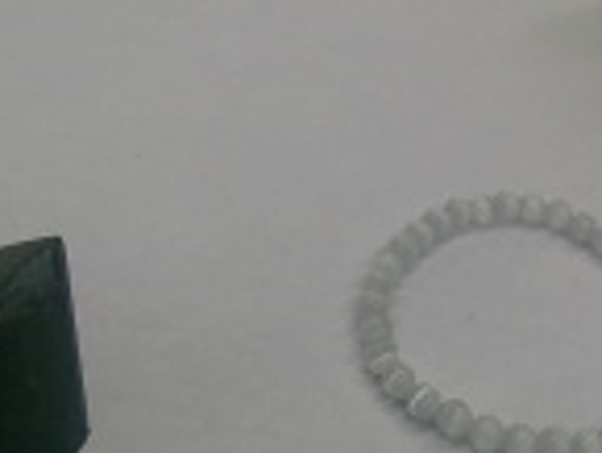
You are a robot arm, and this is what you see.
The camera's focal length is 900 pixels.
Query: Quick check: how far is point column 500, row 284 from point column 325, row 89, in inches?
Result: Somewhere around 2.8 in.
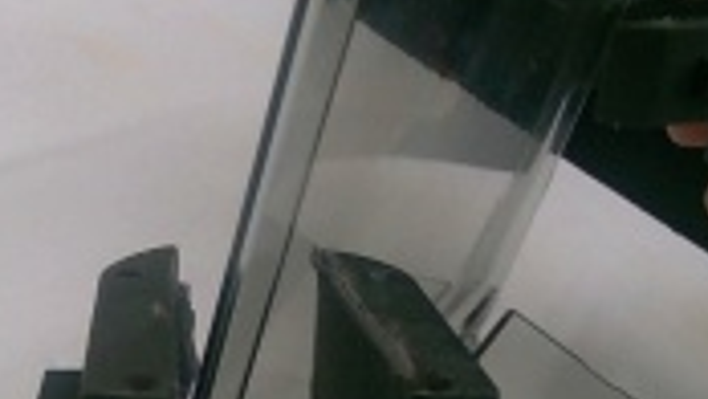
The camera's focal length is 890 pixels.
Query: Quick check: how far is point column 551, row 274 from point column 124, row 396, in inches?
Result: Somewhere around 14.3 in.
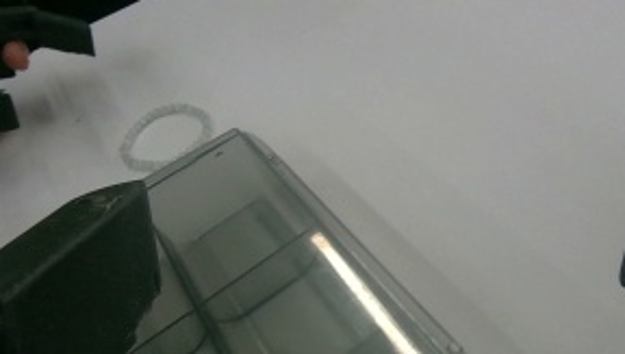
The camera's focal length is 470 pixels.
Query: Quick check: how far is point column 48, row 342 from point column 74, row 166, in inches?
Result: Somewhere around 11.8 in.
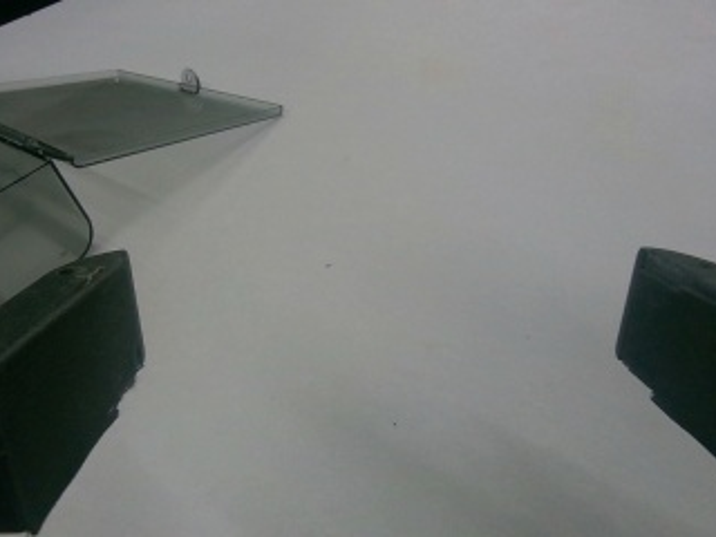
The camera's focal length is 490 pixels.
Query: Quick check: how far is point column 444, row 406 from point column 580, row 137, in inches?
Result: Somewhere around 5.8 in.
